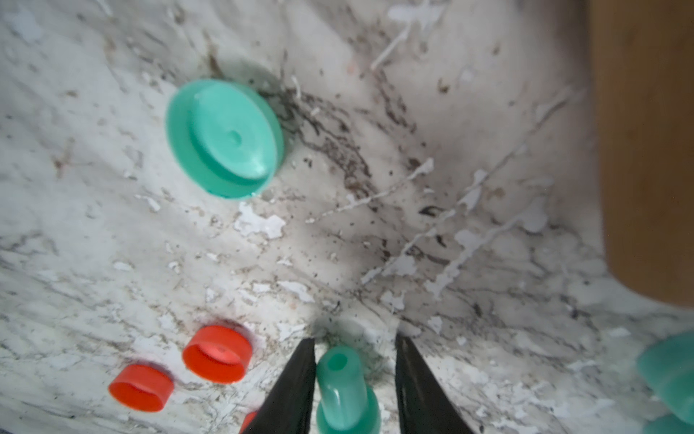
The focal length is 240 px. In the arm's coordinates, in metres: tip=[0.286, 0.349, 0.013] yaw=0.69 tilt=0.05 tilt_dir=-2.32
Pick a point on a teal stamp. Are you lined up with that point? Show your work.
Teal stamp: pixel (343, 391)
Going straight down, the gripper lands at: (350, 354)
Gap right in the image ≈ -0.002 m
Gap up in the image ≈ -0.002 m
Image right, in the arm's axes = (cos(yaw), sin(yaw)) = (cos(0.69), sin(0.69)) = (0.771, 0.637)
Image up, in the arm's axes = (-sin(yaw), cos(yaw)) = (-0.637, 0.771)
Move = gap right × image right + gap up × image up = -0.002 × (0.771, 0.637) + (-0.002) × (-0.637, 0.771) = (0.000, -0.003) m
New position = tip + move = (0.286, 0.349) + (0.000, -0.003) = (0.286, 0.346) m
Distance to move = √(0.000² + (-0.003)²) = 0.003 m
Lined up (within 0.02 m)? 0.003 < 0.02, so yes
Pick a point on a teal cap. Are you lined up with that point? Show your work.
Teal cap: pixel (225, 136)
Going straight down, the gripper lands at: (350, 354)
Gap right in the image ≈ -0.033 m
Gap up in the image ≈ 0.076 m
Image right, in the arm's axes = (cos(yaw), sin(yaw)) = (cos(0.69), sin(0.69)) = (0.771, 0.637)
Image up, in the arm's axes = (-sin(yaw), cos(yaw)) = (-0.637, 0.771)
Move = gap right × image right + gap up × image up = -0.033 × (0.771, 0.637) + 0.076 × (-0.637, 0.771) = (-0.074, 0.038) m
New position = tip + move = (0.286, 0.349) + (-0.074, 0.038) = (0.212, 0.387) m
Distance to move = √((-0.074)² + 0.038²) = 0.083 m
Lined up (within 0.02 m)? 0.083 ≥ 0.02, so no
